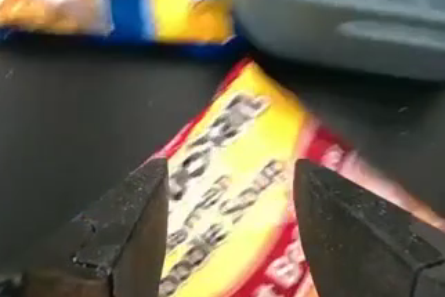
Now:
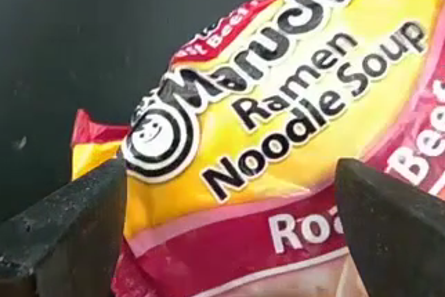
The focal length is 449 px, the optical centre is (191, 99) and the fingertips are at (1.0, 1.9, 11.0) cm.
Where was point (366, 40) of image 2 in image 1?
[242, 177]
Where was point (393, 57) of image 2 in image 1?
[263, 188]
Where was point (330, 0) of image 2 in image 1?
[216, 146]
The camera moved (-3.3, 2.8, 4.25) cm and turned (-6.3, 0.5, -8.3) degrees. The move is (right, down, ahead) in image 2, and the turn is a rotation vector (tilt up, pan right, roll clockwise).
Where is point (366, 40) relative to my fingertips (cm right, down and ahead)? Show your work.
In image 1: (242, 177)
Lens distortion: small
With the camera's turn undone = (242, 177) rotated by (6.3, -0.5, 8.3) degrees = (229, 133)
Parallax in x = 229 − 366 = -137 px
Pixels from centre = 229 − 191 = 38 px
Depth = (focal length × move right − pixels from centre × move ahead) / parallax = (449 × (-3.3) − 38 × 4.25) / (-137) = (-1481.7 − 161.5) / (-137) = -1643.2 / (-137) = 12.0 cm
Right of the camera = (x − centre x) × depth / focal length = (366 − 191) × 12.0 / 449 = 4.7 cm
Down from the camera = (y − centre y) × depth / focal length = (40 − 99) × 12.0 / 449 = -1.6 cm
From the fingertips = (right, down, depth) − fingertips = (4.7, -1.6, 12.0) − (1.0, 1.9, 11.0) = (3.7, -3.5, 1.0) cm
Between the fingers? no
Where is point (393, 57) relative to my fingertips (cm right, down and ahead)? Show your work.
In image 1: (263, 188)
Lens distortion: small
With the camera's turn undone = (263, 188) rotated by (6.3, -0.5, 8.3) degrees = (248, 147)
Parallax in x = 248 − 393 = -145 px
Pixels from centre = 248 − 191 = 57 px
Depth = (focal length × move right − pixels from centre × move ahead) / parallax = (449 × (-3.3) − 57 × 4.25) / (-145) = (-1481.7 − 242.25) / (-145) = -1723.95 / (-145) = 11.9 cm
Right of the camera = (x − centre x) × depth / focal length = (393 − 191) × 11.9 / 449 = 5.4 cm
Down from the camera = (y − centre y) × depth / focal length = (57 − 99) × 11.9 / 449 = -1.1 cm
From the fingertips = (right, down, depth) − fingertips = (5.4, -1.1, 11.9) − (1.0, 1.9, 11.0) = (4.4, -3.0, 0.9) cm
Between the fingers? no
